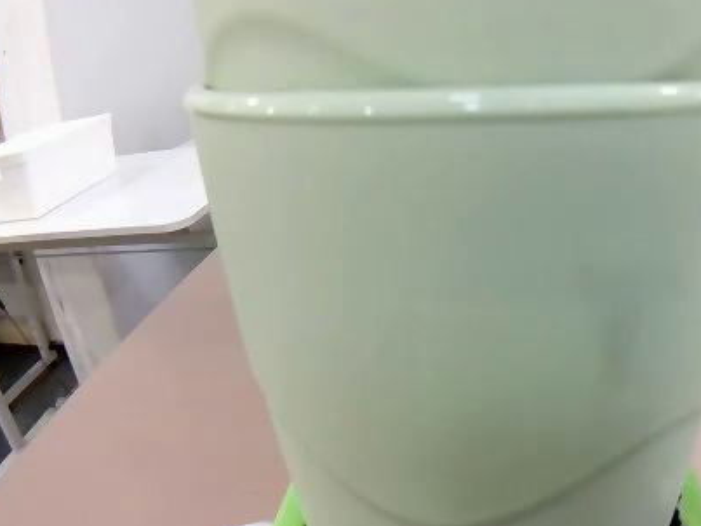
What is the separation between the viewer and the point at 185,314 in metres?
0.686

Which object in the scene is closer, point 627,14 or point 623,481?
point 627,14

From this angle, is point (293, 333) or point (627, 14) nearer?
point (627, 14)

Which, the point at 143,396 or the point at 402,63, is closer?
the point at 402,63

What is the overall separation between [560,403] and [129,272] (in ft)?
7.157

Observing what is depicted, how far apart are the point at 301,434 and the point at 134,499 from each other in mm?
396

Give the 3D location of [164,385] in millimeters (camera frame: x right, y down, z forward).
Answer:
(-172, 111, 558)

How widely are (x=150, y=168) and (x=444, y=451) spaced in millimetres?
1522

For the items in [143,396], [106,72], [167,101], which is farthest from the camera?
[167,101]

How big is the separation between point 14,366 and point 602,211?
9.515ft

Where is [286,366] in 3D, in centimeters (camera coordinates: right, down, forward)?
(-0.8, 1.3, 7.7)

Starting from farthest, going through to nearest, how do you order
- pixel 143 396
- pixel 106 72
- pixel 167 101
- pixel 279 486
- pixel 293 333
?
1. pixel 167 101
2. pixel 106 72
3. pixel 143 396
4. pixel 279 486
5. pixel 293 333

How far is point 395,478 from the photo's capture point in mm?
77

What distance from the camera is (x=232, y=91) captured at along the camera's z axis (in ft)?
0.216

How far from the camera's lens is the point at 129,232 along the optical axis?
104.4 centimetres

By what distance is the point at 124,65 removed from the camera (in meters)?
2.099

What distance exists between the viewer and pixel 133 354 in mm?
619

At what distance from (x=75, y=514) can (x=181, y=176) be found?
40.19 inches

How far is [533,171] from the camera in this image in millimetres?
55

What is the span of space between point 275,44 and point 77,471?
482 mm

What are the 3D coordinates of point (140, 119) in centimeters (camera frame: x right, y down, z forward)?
(-78.7, -52.5, 221.9)

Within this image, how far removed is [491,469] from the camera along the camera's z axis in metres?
0.072

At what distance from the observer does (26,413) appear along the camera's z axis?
2.219 meters
